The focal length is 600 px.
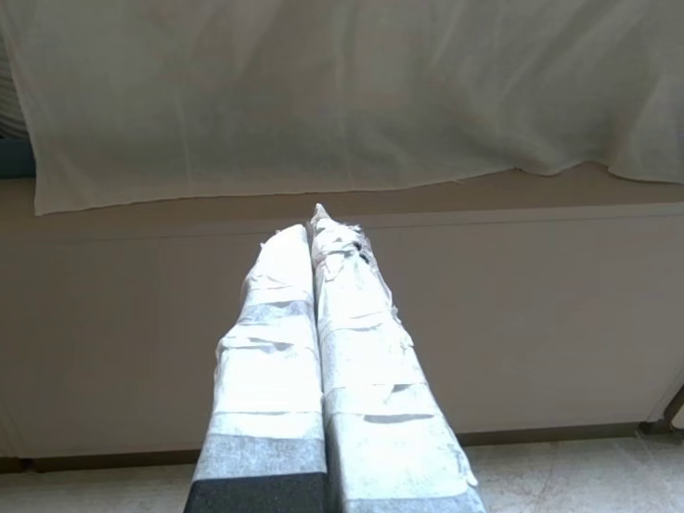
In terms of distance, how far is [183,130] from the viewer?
535 mm

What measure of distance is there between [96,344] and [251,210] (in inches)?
8.70

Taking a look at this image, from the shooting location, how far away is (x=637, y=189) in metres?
0.59

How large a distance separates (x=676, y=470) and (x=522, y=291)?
390mm

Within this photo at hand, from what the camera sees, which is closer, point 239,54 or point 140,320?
point 239,54

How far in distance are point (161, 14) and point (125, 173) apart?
14.2 cm

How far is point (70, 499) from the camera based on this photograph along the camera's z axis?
70.4 centimetres

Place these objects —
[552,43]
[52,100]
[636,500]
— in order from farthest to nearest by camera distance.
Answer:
[636,500] > [552,43] > [52,100]

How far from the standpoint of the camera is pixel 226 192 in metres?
0.54

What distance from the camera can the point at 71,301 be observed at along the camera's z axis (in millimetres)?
540

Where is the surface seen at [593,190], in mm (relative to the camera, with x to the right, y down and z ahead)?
(228, -60, 586)

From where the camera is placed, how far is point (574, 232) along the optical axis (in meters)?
0.58

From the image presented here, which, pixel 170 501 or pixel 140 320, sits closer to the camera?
pixel 140 320

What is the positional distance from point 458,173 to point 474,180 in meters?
0.02

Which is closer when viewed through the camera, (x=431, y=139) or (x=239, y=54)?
(x=239, y=54)

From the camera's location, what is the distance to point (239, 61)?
515 millimetres

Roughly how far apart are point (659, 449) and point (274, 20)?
28.74 inches

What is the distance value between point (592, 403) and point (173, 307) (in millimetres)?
527

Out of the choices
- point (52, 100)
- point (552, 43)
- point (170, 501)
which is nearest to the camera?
point (52, 100)

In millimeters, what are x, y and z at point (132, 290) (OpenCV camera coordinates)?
(-199, 32, 541)

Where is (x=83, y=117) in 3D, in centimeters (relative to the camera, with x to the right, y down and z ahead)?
(-23.1, -12.5, 50.7)

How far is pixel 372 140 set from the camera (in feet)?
1.84

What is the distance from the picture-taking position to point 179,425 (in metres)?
0.68
